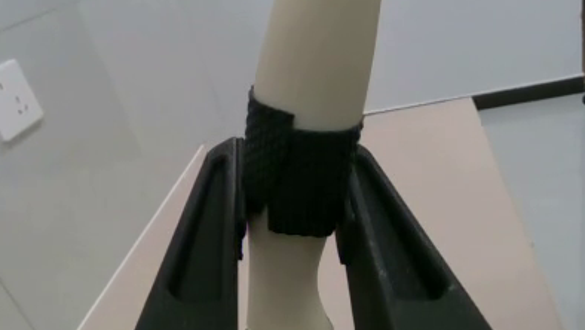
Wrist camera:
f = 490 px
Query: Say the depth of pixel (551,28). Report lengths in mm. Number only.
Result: 2283
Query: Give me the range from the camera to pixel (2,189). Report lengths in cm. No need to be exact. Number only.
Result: 59
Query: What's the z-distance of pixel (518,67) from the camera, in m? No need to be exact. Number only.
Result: 2.35
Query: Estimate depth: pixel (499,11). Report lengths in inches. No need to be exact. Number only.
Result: 87
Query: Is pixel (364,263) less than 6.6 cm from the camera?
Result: no
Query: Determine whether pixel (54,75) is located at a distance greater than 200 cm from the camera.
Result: no
